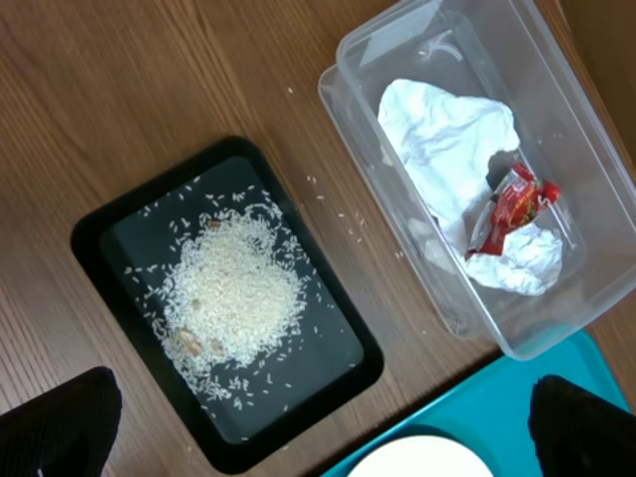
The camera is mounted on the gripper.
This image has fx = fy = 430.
finger-to-black tray at pixel column 135, row 245 gap: 0.366 m.
finger-to-napkin at pixel column 452, row 133 gap: 0.383 m.
